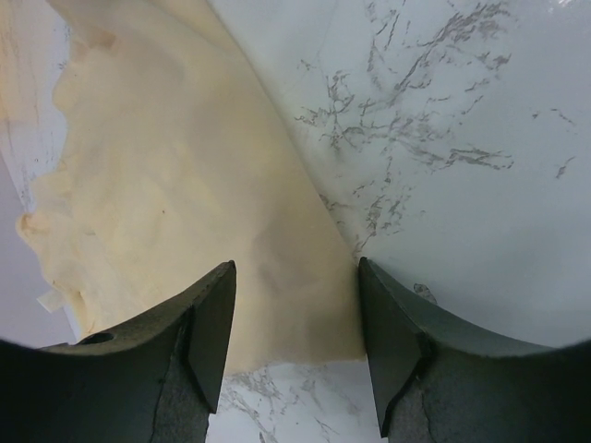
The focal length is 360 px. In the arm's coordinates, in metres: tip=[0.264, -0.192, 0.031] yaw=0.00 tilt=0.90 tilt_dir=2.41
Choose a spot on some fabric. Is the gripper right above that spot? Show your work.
Fabric: pixel (179, 179)
Where the gripper would land: (313, 260)
Offset right in the picture: about -0.094 m
Offset up in the picture: about 0.023 m
Picture right, in the arm's axes = (cos(yaw), sin(yaw)) = (cos(0.00), sin(0.00)) = (1.000, 0.000)
Picture up, in the arm's axes = (-sin(yaw), cos(yaw)) = (0.000, 1.000)
Move = offset right * picture right + offset up * picture up = -0.094 * (1.000, 0.000) + 0.023 * (0.000, 1.000) = (-0.094, 0.023) m
Goal = tip + move = (0.264, -0.192) + (-0.094, 0.023) = (0.170, -0.169) m
Length of the move = sqrt((-0.094)^2 + 0.023^2) = 0.097 m
Lined up (within 0.02 m)? 0.097 >= 0.02, so no
